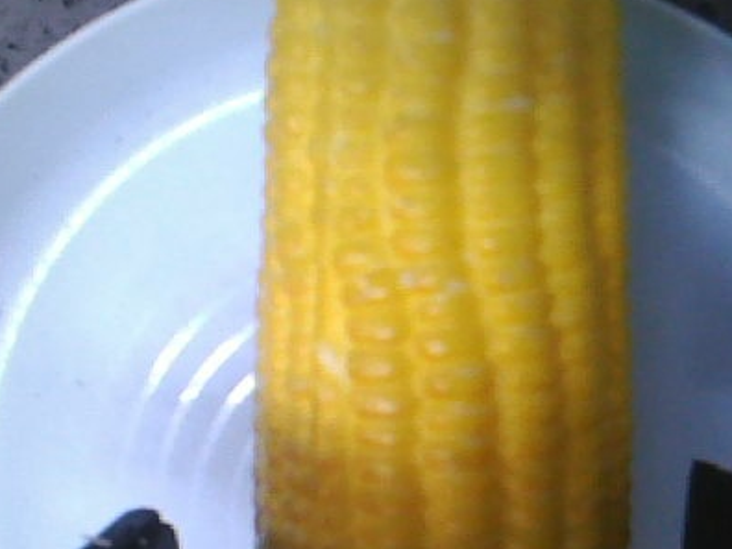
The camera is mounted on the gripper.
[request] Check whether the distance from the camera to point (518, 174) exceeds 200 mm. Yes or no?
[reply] no
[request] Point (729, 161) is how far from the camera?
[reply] The distance between the lens and point (729, 161) is 131 mm.
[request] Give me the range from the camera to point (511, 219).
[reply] The range from the camera to point (511, 219) is 95 mm.
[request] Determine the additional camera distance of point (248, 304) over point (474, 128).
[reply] Behind point (474, 128), at a greater camera distance, sits point (248, 304), by 61 mm.
